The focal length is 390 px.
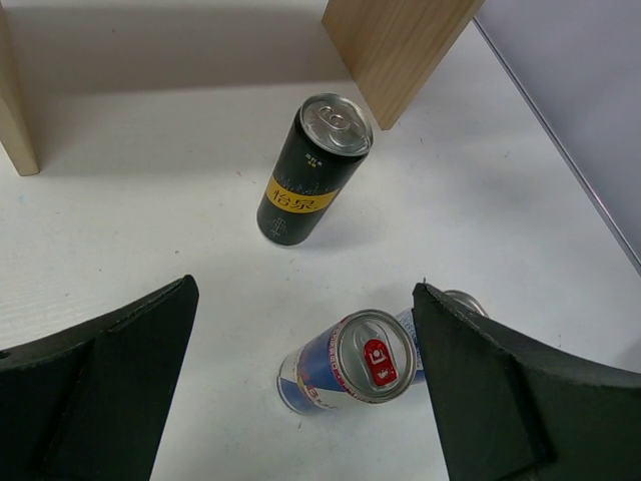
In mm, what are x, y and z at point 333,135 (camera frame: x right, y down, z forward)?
(9, -72, 265)

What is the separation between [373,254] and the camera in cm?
41.3

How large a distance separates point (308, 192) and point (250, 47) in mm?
286

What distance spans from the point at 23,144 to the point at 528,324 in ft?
1.701

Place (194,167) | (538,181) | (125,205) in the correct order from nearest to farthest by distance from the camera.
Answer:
(125,205) < (194,167) < (538,181)

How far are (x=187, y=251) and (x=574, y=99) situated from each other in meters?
0.690

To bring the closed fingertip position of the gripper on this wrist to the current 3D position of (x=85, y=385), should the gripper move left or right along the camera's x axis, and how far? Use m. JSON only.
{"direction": "left", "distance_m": 0.043}

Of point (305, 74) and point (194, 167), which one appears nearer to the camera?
point (194, 167)

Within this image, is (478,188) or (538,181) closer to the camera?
(478,188)

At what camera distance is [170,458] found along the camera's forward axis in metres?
0.277

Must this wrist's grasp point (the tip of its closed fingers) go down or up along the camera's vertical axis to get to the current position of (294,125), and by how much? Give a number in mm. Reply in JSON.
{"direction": "up", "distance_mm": 98}

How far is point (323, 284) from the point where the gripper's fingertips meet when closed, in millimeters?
230

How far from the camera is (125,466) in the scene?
3.85 inches

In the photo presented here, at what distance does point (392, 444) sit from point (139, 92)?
0.415 meters

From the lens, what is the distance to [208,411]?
299 mm

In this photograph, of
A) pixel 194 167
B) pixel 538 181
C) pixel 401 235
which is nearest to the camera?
pixel 194 167

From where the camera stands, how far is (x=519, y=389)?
7.0 centimetres

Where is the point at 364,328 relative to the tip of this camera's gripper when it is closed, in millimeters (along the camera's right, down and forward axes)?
(32, 31, 77)

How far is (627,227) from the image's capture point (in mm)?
637

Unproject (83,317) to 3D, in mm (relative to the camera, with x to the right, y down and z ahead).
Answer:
(-180, 57, 297)

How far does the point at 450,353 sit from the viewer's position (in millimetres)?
107

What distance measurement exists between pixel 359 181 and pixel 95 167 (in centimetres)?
26.6

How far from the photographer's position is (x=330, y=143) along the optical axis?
26.1cm

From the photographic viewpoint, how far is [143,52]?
1.384ft

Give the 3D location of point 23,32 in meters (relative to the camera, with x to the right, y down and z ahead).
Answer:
(-0.290, -0.207, 0.382)

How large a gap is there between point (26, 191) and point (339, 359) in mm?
294

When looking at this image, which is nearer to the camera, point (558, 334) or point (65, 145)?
point (65, 145)
